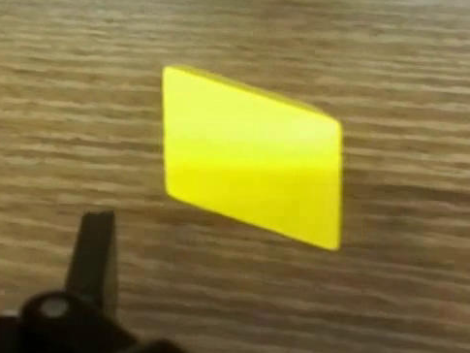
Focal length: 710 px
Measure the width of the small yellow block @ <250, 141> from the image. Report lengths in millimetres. 37
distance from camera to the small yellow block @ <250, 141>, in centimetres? 20.0
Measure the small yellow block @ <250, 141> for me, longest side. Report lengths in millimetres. 52
